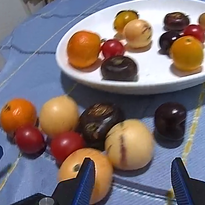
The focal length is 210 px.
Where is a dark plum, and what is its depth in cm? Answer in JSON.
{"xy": [170, 120], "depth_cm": 16.2}
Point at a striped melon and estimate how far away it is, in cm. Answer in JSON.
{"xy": [128, 140], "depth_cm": 14.6}
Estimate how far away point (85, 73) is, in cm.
24.7
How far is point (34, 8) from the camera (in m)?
1.380
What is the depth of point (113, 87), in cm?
18.8
